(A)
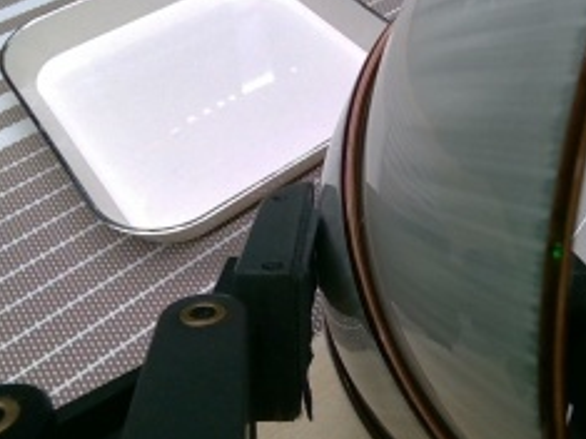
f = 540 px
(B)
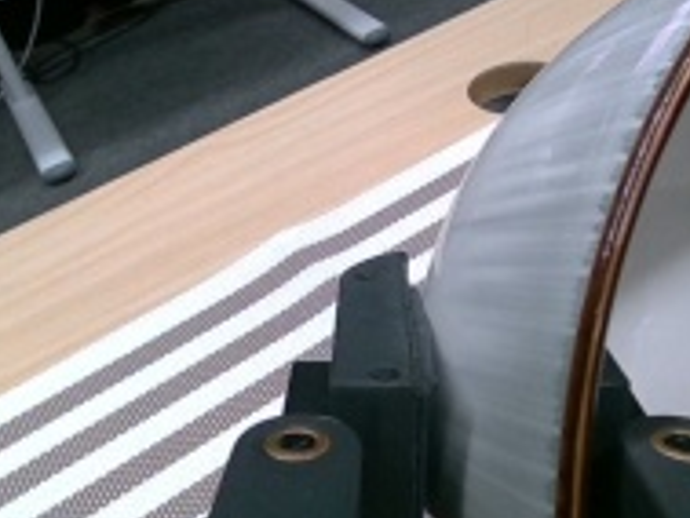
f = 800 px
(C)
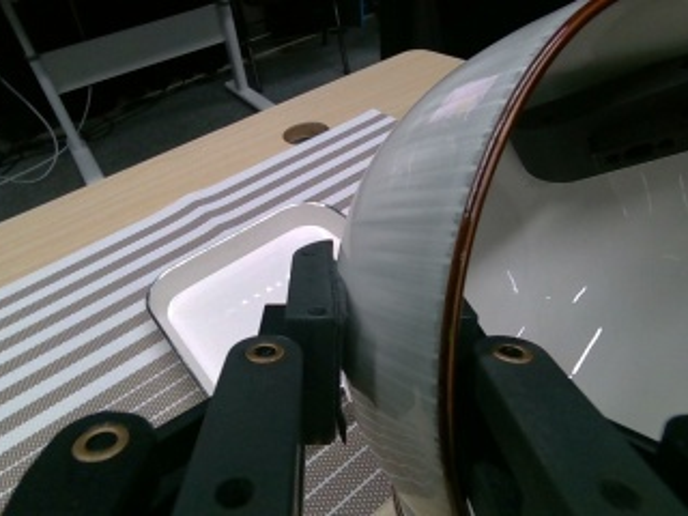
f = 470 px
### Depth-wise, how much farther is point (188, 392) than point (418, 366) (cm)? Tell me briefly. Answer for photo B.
I'd say 19.1 cm.

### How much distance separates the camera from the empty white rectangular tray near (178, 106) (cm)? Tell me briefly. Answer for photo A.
Looks like 24.8 cm.

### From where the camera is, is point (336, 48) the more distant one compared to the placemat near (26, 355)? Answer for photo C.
yes

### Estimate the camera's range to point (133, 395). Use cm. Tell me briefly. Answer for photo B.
About 27.7 cm from the camera.

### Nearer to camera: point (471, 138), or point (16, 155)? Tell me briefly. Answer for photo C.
Should be point (471, 138).

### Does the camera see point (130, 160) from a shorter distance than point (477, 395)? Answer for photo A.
no

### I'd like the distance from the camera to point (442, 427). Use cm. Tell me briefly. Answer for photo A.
The camera is 6.8 cm from point (442, 427).

